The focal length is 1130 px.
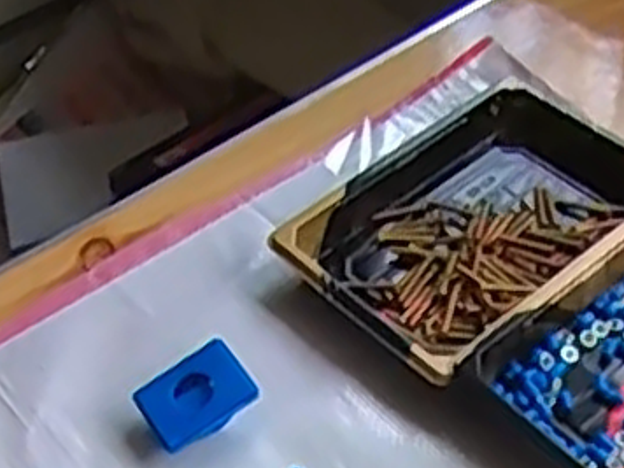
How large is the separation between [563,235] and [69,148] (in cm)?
83.5

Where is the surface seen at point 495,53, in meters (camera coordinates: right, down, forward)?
(0.098, -0.097, 0.616)

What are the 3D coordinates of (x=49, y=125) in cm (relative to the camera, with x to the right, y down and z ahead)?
(-29.1, -12.1, 125.3)

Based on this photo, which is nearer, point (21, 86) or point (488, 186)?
point (488, 186)

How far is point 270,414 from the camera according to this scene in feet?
1.529

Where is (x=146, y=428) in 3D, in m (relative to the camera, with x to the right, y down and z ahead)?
(-0.069, 0.081, 0.465)

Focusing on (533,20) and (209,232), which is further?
(533,20)

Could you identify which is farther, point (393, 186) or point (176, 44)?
point (176, 44)

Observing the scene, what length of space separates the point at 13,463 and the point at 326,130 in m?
0.237

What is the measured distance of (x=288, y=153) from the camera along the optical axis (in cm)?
57.6

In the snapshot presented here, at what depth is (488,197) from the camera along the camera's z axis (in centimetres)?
54.9

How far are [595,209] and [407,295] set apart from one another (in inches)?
4.03

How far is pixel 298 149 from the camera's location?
0.580 meters

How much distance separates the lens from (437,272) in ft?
1.672

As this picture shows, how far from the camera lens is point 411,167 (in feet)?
1.820

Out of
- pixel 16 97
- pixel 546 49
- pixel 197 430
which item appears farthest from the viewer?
pixel 16 97

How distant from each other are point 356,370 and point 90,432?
0.115 meters

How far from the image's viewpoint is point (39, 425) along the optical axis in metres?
0.471

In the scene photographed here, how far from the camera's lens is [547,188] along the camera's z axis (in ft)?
1.805

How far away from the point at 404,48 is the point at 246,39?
0.817 m

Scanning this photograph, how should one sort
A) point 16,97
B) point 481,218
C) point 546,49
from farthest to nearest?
point 16,97 → point 546,49 → point 481,218

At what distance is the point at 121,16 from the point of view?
1.268 meters

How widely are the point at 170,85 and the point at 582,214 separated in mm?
806
